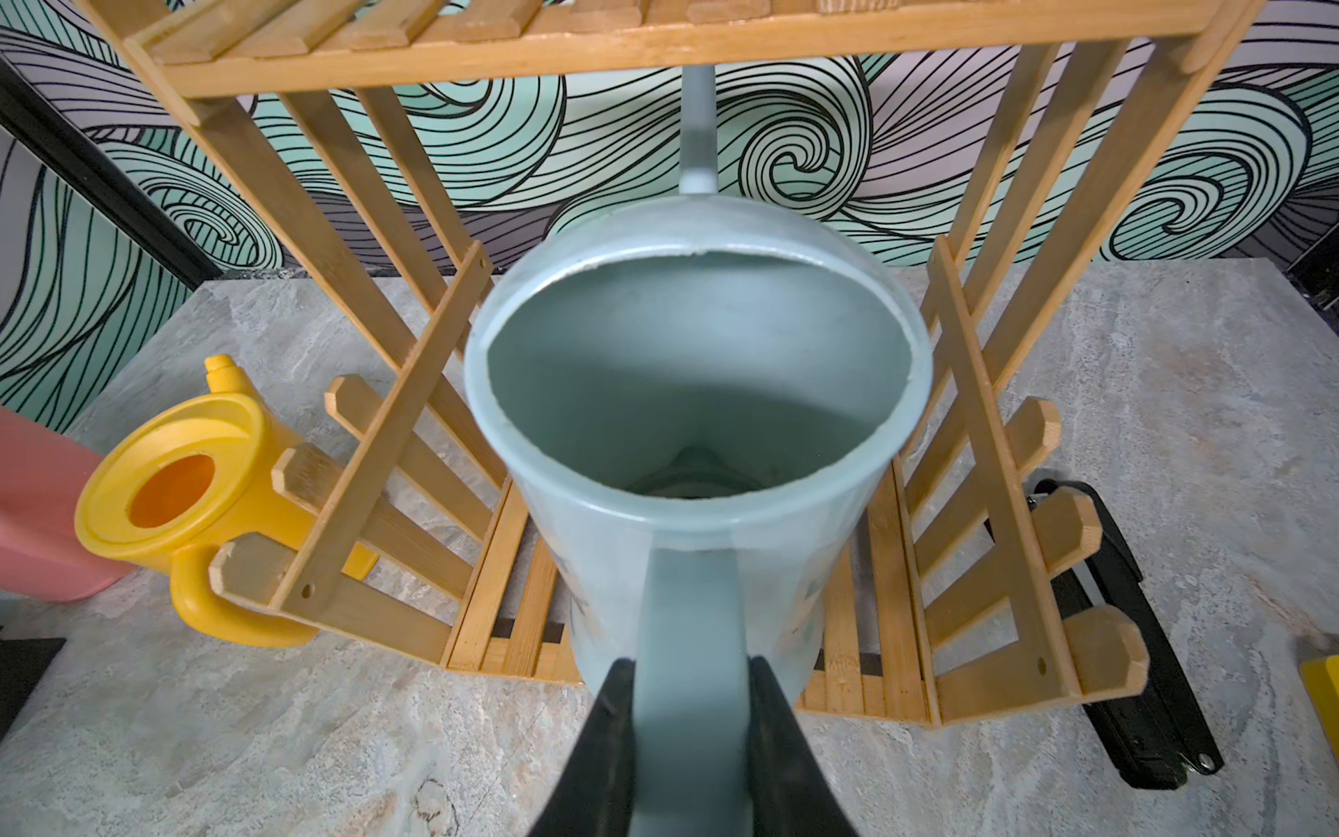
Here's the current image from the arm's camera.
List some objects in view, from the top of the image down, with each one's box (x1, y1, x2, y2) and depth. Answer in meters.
1. wooden rack: [80, 0, 1264, 725], 0.254 m
2. yellow object: [75, 355, 317, 647], 0.263 m

